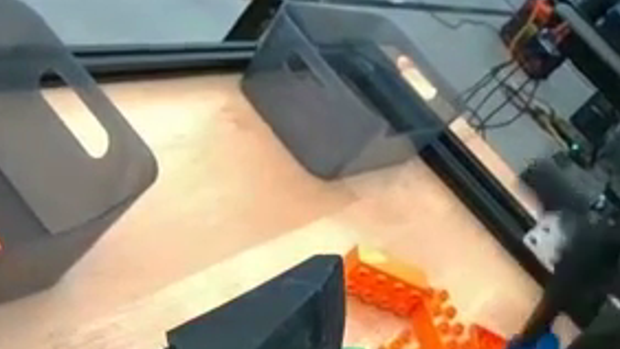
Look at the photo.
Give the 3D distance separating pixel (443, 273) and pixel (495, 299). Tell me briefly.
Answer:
Around 6.5 cm.
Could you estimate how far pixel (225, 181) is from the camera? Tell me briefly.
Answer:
I'd say 55.5 cm.
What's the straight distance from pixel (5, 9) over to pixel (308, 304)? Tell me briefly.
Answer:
Estimated: 36.5 cm.
